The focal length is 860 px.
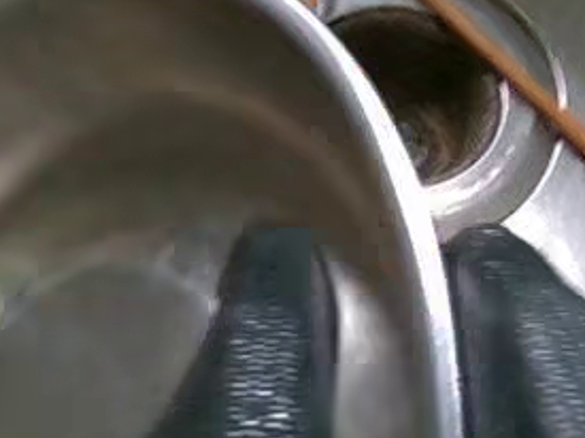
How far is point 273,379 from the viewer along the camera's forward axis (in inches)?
2.80

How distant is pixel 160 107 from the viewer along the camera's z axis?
0.166 meters

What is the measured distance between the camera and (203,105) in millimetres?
158

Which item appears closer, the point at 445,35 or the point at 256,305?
the point at 256,305

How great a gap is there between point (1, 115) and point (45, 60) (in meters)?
0.019

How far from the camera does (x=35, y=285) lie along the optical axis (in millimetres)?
182

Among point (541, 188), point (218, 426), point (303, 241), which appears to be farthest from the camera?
point (541, 188)

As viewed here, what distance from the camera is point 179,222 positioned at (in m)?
0.166

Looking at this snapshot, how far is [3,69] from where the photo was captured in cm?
17.6

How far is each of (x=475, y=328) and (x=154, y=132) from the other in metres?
0.100

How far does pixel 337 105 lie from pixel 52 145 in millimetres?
88

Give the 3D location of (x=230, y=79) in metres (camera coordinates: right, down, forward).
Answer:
(-0.011, -0.024, 0.150)

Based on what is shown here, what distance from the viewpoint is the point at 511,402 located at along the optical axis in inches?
2.85

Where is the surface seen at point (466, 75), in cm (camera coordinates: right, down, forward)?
(5.9, -4.8, 28.6)

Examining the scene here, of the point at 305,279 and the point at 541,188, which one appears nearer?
the point at 305,279

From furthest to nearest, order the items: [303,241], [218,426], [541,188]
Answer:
[541,188], [303,241], [218,426]

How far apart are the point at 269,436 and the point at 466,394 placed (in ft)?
0.077

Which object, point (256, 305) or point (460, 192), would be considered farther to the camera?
point (460, 192)

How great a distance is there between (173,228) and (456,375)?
0.096m

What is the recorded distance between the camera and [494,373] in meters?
0.077

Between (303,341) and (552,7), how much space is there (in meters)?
0.247

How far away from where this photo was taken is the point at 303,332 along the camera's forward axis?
7.7 cm

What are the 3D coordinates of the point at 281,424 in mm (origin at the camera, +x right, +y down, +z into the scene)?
(-1, 16, 68)
